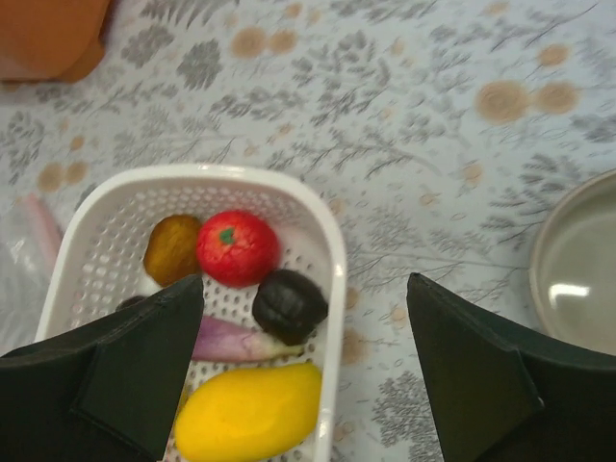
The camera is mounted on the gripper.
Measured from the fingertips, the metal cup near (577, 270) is 226 mm away.
